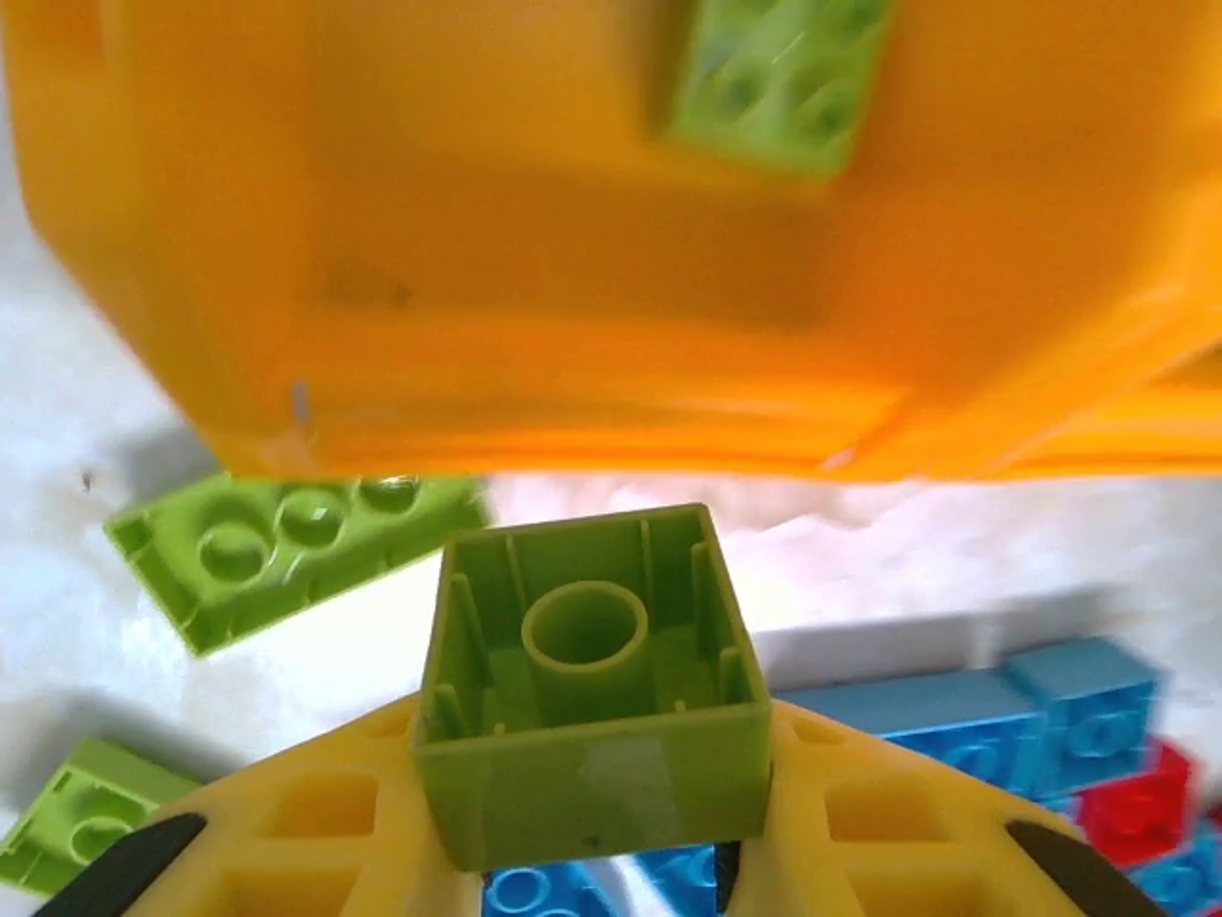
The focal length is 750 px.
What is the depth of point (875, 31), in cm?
12.6
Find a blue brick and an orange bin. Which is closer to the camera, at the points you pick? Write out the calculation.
Blue brick: pixel (1096, 692), depth ≈ 18.5 cm
Orange bin: pixel (392, 234), depth ≈ 13.8 cm
Compare the depths: 13.8 < 18.5
Closer to the camera: orange bin
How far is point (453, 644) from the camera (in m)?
0.085
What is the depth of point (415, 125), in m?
0.133
